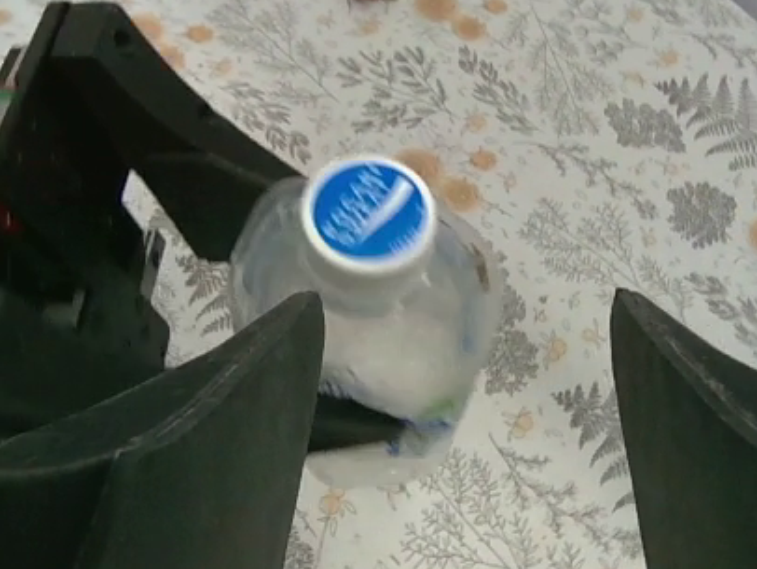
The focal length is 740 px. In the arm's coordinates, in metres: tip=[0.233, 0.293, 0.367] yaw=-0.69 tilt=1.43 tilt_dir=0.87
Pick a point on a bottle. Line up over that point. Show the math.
Bottle: pixel (405, 278)
Going straight down, the gripper lands at: (456, 379)
Offset right in the picture ≈ -0.013 m
Offset up in the picture ≈ 0.011 m
Picture right, in the arm's axes = (cos(yaw), sin(yaw)) = (cos(-0.69), sin(-0.69)) = (0.771, -0.637)
Picture up, in the arm's axes = (-sin(yaw), cos(yaw)) = (0.637, 0.771)
Move = offset right * picture right + offset up * picture up = -0.013 * (0.771, -0.637) + 0.011 * (0.637, 0.771) = (-0.003, 0.017) m
Goal = tip + move = (0.233, 0.293) + (-0.003, 0.017) = (0.230, 0.310) m
Length of the move = sqrt((-0.003)^2 + 0.017^2) = 0.017 m
Lined up already (within 0.02 m)? 0.017 < 0.02, so yes
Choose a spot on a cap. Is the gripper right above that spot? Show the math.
Cap: pixel (368, 209)
Going straight down, the gripper lands at: (456, 379)
Offset right in the picture ≈ -0.021 m
Offset up in the picture ≈ 0.023 m
Picture right, in the arm's axes = (cos(yaw), sin(yaw)) = (cos(-0.69), sin(-0.69)) = (0.771, -0.637)
Picture up, in the arm's axes = (-sin(yaw), cos(yaw)) = (0.637, 0.771)
Move = offset right * picture right + offset up * picture up = -0.021 * (0.771, -0.637) + 0.023 * (0.637, 0.771) = (-0.002, 0.031) m
Goal = tip + move = (0.233, 0.293) + (-0.002, 0.031) = (0.231, 0.324) m
Length of the move = sqrt((-0.002)^2 + 0.031^2) = 0.031 m
Lined up (within 0.02 m)? 0.031 >= 0.02, so no
